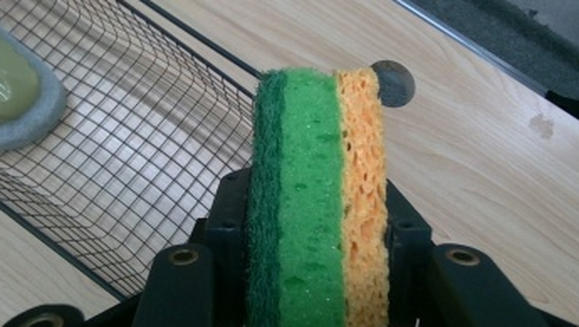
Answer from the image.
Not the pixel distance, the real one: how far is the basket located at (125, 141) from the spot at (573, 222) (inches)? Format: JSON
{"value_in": 15.8}
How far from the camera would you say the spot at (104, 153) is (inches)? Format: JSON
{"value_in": 11.2}
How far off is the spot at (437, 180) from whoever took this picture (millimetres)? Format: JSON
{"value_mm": 328}
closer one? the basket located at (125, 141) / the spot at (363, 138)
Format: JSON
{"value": "spot at (363, 138)"}
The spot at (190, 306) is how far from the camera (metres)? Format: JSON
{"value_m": 0.059}
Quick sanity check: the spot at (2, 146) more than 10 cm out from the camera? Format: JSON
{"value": true}
